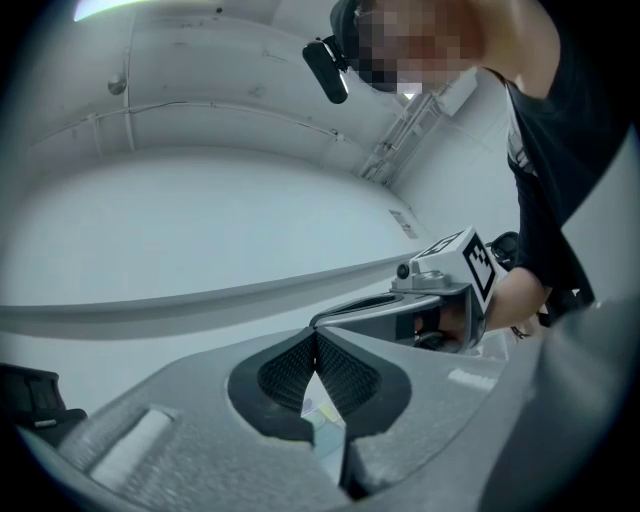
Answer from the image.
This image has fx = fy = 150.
Looking through the camera, the point at [264, 124] is about 1.30 meters away.
Along the camera's viewing axis, the point at [233, 326] is 0.70 meters out.
Relative to the point at [377, 157], the point at [399, 204] is further back by 0.36 meters.
The vector from the point at [365, 158] to the point at [399, 204] has a length of 1.00 meters.
For the point at [263, 180] versus the point at [437, 274], closer to the camera is the point at [437, 274].
The z-distance from the camera to the point at [365, 158] is 2.08 meters.
